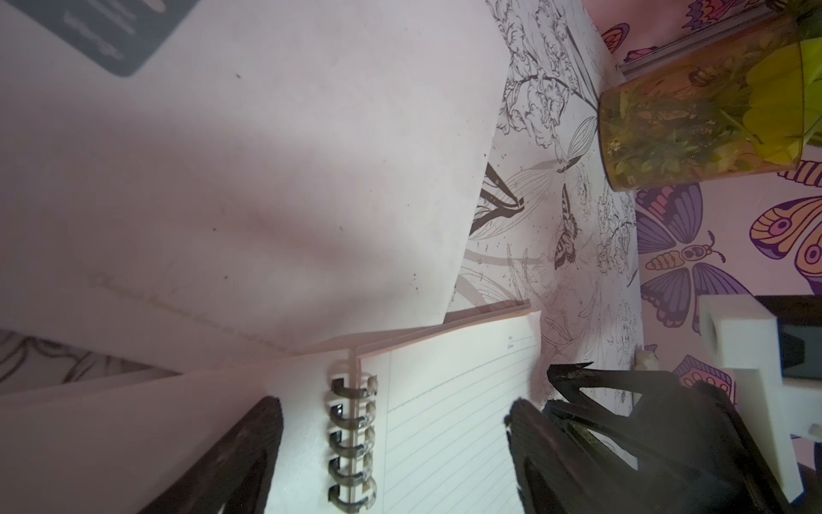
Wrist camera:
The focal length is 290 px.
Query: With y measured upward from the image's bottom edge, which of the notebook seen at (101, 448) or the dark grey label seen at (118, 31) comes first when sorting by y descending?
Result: The dark grey label
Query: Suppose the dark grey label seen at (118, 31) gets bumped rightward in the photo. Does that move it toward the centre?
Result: Yes
